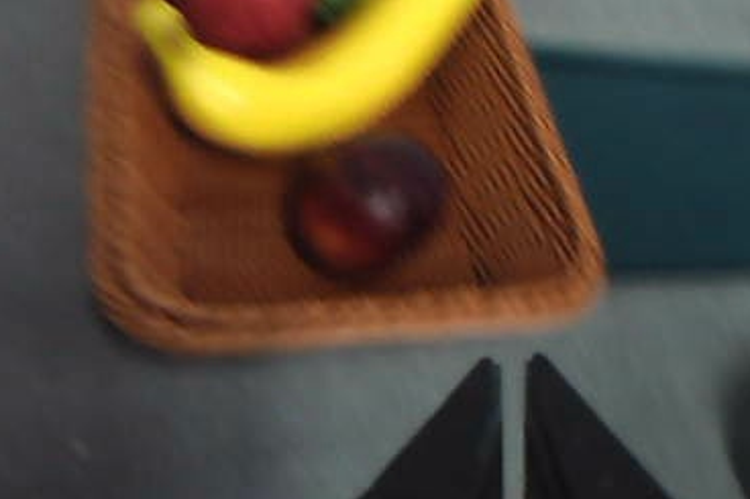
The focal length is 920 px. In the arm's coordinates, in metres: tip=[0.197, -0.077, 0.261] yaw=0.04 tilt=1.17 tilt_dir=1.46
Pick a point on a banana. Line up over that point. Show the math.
Banana: at (329, 58)
Going straight down, the gripper lands: below the picture
Offset right in the picture ≈ -0.028 m
Offset up in the picture ≈ 0.263 m
Picture right, in the arm's axes = (cos(yaw), sin(yaw)) = (cos(0.04), sin(0.04)) = (0.999, 0.040)
Picture up, in the arm's axes = (-sin(yaw), cos(yaw)) = (-0.040, 0.999)
Move = offset right · picture right + offset up · picture up = -0.028 · (0.999, 0.040) + 0.263 · (-0.040, 0.999) = (-0.038, 0.262) m
Target = tip + move = (0.197, -0.077) + (-0.038, 0.262) = (0.159, 0.185) m
Distance to move = √((-0.038)² + 0.262²) = 0.265 m
Lined up to begin with (within 0.02 m)? 0.265 ≥ 0.02, so no
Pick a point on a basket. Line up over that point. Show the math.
Basket: at (153, 286)
Going straight down, the gripper lands: below the picture
Offset right in the picture ≈ -0.068 m
Offset up in the picture ≈ 0.126 m
Picture right, in the arm's axes = (cos(yaw), sin(yaw)) = (cos(0.04), sin(0.04)) = (0.999, 0.040)
Picture up, in the arm's axes = (-sin(yaw), cos(yaw)) = (-0.040, 0.999)
Move = offset right · picture right + offset up · picture up = -0.068 · (0.999, 0.040) + 0.126 · (-0.040, 0.999) = (-0.073, 0.123) m
Target = tip + move = (0.197, -0.077) + (-0.073, 0.123) = (0.124, 0.046) m
Distance to move = √((-0.073)² + 0.123²) = 0.143 m
Lined up to begin with (within 0.02 m)? 0.143 ≥ 0.02, so no
